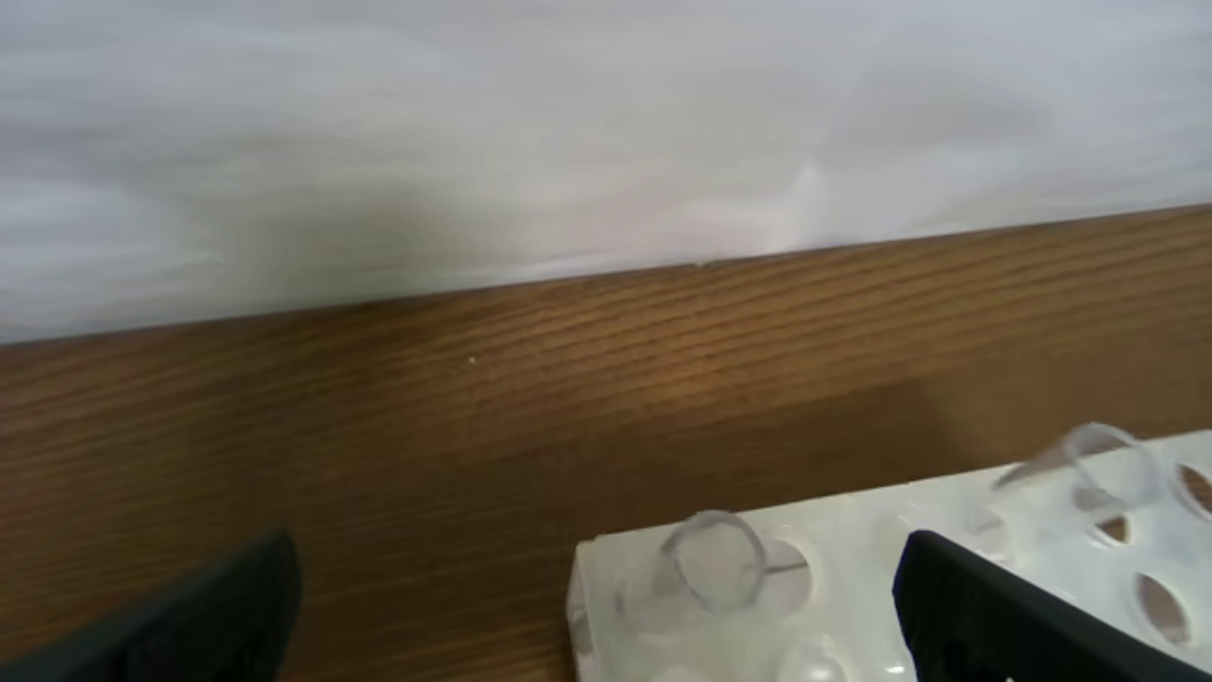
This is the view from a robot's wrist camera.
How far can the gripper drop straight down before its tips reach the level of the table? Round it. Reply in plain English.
The tips are 13 cm up.
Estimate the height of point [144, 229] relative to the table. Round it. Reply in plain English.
Its height is 6 cm.
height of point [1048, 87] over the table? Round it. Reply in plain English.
Its height is 9 cm.
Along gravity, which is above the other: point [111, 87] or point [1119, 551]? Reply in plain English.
Point [111, 87] is higher.
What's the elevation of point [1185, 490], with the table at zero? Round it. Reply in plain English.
Its height is 9 cm.
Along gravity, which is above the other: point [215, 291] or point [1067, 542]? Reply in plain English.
Point [1067, 542] is higher.
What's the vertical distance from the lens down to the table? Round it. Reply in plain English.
It's 24 cm up.
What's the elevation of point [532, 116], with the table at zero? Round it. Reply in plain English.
It's 9 cm up.
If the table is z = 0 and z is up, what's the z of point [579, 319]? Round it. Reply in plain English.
It's 0 cm up.
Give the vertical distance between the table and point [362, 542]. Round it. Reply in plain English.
It's 0 cm up.
